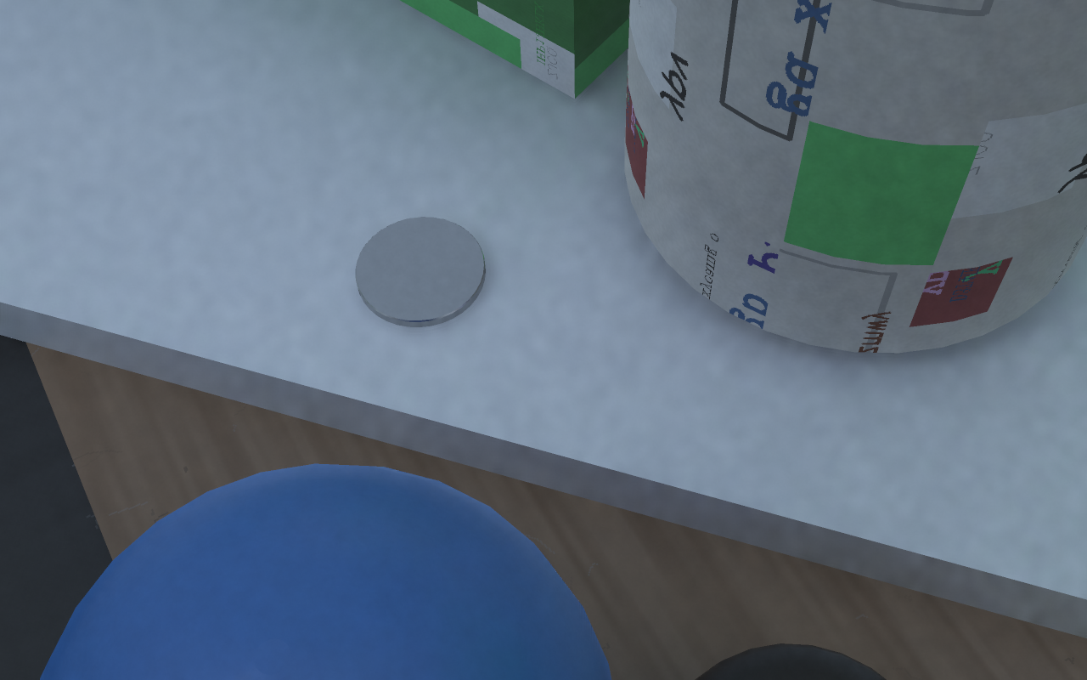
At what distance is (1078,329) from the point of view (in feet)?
0.71

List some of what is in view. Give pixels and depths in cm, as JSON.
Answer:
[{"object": "coin", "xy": [420, 272], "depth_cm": 22.6}]

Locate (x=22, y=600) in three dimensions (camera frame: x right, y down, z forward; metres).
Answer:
(-0.086, 0.043, 0.211)

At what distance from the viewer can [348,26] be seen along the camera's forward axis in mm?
263

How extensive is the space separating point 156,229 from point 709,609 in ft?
0.40

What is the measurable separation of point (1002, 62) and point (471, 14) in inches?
4.87

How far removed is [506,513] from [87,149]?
0.11m

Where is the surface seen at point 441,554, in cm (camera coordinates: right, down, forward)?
(-1.1, 2.4, 14.2)

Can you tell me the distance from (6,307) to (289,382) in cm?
5.6

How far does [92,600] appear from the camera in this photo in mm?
146

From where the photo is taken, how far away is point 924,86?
15.8 centimetres

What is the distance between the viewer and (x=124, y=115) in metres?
0.25

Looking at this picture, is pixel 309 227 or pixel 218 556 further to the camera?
pixel 309 227

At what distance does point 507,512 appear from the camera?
217 mm

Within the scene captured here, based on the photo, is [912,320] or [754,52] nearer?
[754,52]

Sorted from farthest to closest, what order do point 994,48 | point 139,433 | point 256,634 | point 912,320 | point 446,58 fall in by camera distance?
point 446,58 > point 139,433 > point 912,320 > point 994,48 > point 256,634

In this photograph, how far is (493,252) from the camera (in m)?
0.23

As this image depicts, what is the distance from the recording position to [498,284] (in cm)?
22.6
